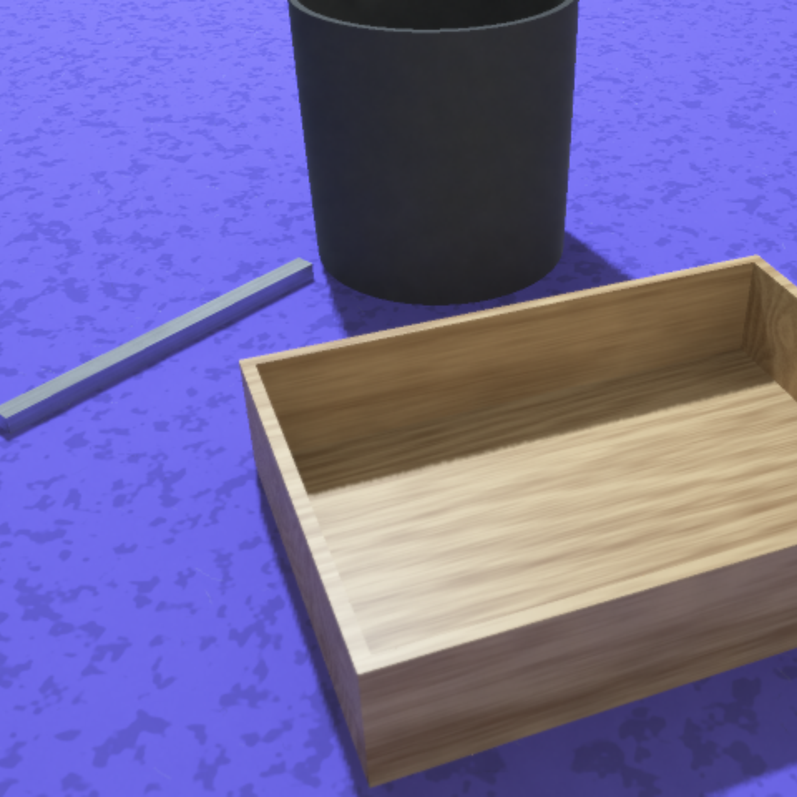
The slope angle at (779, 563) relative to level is 90°.
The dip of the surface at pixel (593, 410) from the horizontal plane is 0°.
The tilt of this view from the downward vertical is 55°.
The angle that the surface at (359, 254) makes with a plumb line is 2°.
